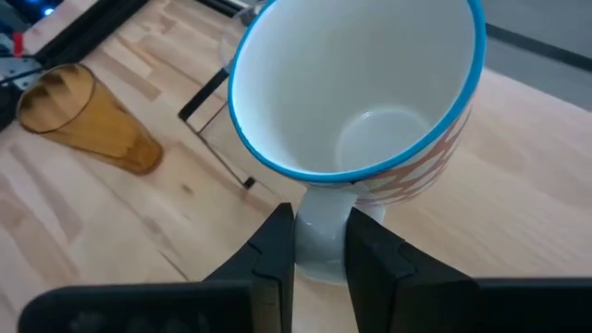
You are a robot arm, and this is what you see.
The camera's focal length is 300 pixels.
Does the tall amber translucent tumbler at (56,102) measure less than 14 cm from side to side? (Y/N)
Y
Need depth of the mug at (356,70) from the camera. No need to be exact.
13 cm
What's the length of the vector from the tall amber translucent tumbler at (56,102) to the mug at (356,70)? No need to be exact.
38 cm
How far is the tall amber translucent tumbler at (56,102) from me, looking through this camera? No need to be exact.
35 cm
